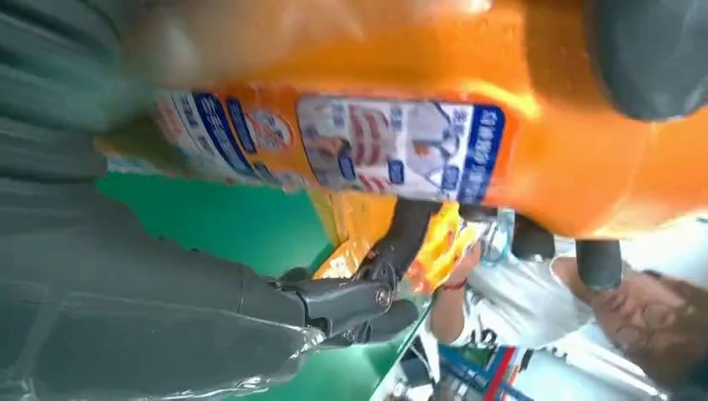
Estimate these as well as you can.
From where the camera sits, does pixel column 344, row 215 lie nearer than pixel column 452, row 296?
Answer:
Yes
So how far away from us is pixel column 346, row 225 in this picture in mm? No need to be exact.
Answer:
Around 451 millimeters
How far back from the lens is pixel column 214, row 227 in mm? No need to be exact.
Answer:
Around 300 millimeters
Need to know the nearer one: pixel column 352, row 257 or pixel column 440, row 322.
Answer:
Pixel column 352, row 257
